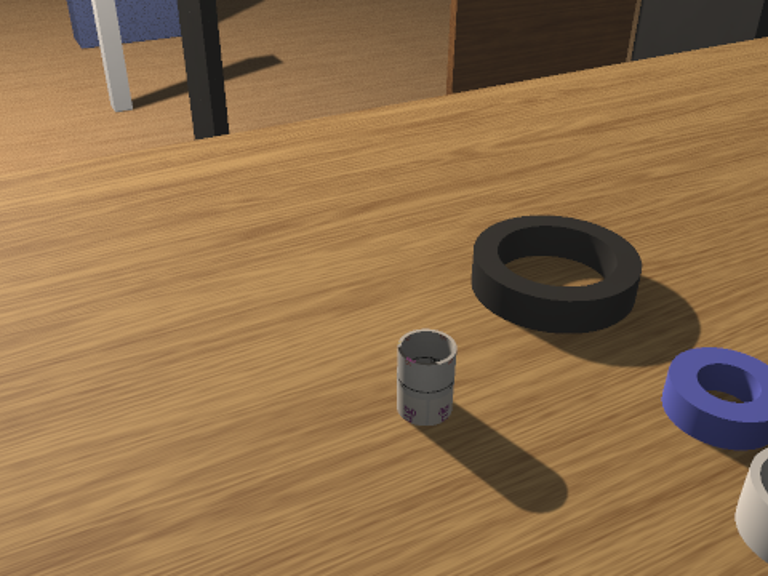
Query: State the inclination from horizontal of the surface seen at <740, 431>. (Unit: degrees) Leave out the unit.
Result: 90
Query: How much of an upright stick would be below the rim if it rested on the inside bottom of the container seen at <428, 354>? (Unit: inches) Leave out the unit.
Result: 1.4
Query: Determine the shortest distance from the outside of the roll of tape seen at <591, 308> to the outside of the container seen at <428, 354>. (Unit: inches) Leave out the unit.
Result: 3.2
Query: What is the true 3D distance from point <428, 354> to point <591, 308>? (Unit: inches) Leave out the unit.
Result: 4.5
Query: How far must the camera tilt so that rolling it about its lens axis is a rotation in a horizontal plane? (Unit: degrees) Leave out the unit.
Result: 57
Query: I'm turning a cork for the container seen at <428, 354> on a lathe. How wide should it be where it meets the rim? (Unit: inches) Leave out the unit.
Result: 1.0
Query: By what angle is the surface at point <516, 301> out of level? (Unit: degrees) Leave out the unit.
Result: 89
